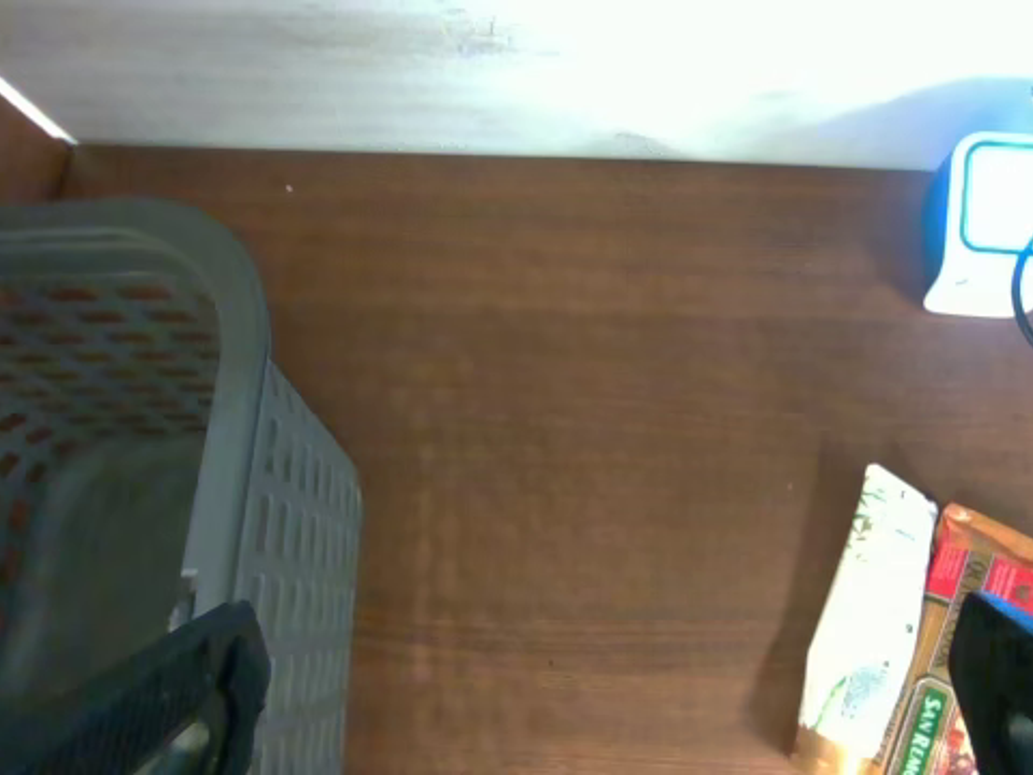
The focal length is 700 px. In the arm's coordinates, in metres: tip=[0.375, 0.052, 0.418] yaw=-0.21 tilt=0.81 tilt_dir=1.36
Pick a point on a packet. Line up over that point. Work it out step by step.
Packet: at (872, 614)
Spot straight below the gripper: (610, 644)
Gap right in the picture ≈ 0.179 m
Gap up in the picture ≈ 0.021 m
Picture right, in the arm's axes = (cos(yaw), sin(yaw)) = (cos(-0.21), sin(-0.21)) = (0.978, -0.208)
Picture up, in the arm's axes = (-sin(yaw), cos(yaw)) = (0.208, 0.978)
Move = gap right * picture right + gap up * picture up = 0.179 * (0.978, -0.208) + 0.021 * (0.208, 0.978) = (0.179, -0.017) m
Target = tip + move = (0.375, 0.052) + (0.179, -0.017) = (0.554, 0.035) m
Length of the move = sqrt(0.179^2 + (-0.017)^2) = 0.180 m
Lined up before moving (within 0.02 m)? 0.180 >= 0.02, so no
